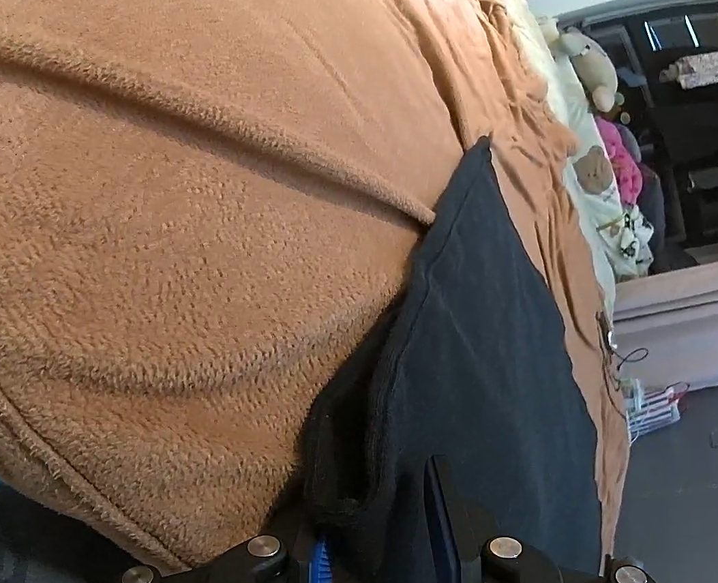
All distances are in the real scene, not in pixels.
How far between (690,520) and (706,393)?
2.651ft

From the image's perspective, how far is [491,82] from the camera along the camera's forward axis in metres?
0.571

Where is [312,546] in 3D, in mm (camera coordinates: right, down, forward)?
(-10, 53, 76)

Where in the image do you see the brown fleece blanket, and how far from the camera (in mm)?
[139,191], 86 mm

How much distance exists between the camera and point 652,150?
71.23 inches

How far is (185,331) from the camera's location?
8.7 cm

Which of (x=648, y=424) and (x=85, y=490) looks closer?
(x=85, y=490)

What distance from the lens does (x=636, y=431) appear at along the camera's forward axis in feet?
5.543

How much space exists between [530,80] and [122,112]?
95.5cm

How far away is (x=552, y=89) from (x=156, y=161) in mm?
1103

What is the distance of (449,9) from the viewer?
20.31 inches

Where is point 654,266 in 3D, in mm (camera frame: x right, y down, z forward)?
(1490, -187, 1762)

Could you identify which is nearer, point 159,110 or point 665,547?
point 159,110

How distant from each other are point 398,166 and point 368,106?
1.39 inches

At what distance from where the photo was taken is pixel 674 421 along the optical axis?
1.637 m

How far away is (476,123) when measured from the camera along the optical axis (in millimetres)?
377

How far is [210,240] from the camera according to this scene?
99 millimetres

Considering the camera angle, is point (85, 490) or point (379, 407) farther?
point (379, 407)

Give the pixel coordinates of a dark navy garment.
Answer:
(485, 361)
